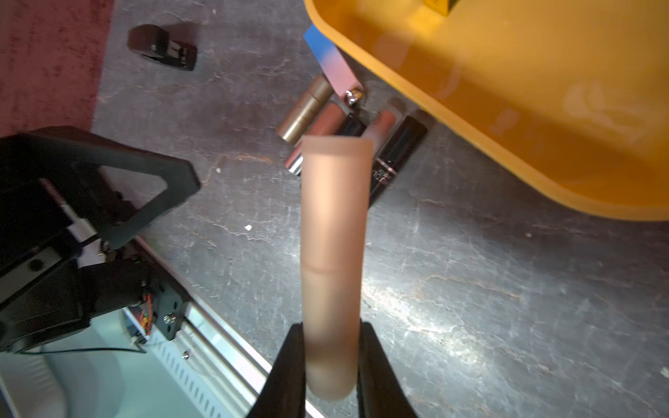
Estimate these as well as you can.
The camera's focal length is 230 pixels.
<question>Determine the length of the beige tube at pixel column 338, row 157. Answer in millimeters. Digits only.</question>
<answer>83</answer>
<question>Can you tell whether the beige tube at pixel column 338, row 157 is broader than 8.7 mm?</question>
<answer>yes</answer>
